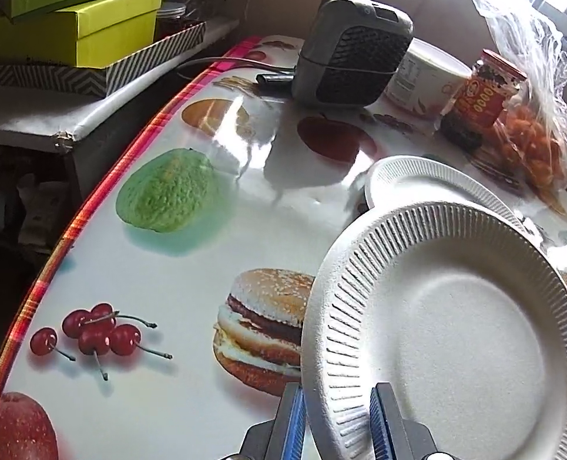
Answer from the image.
- Which is nearer to the camera, would you say: point column 90, row 312 or point column 431, row 395? Answer in a sentence.
- Weighing point column 90, row 312 against point column 431, row 395 for camera distance, the nearer is point column 431, row 395.
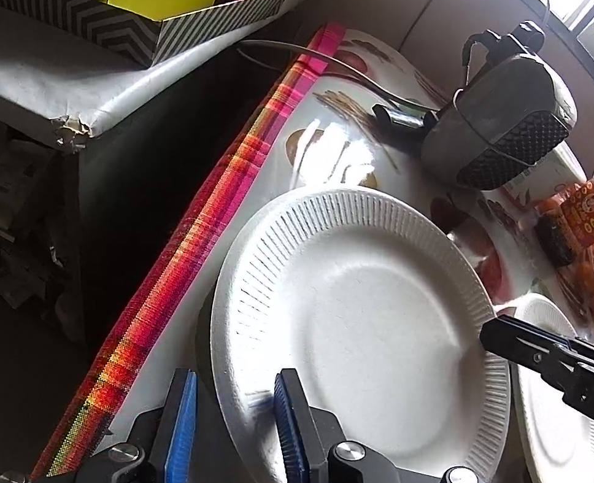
- Which is nearer to the camera, would you say: point column 507, row 178 or point column 205, row 296? Answer in a sentence.
- Weighing point column 507, row 178 against point column 205, row 296 for camera distance, the nearer is point column 205, row 296.
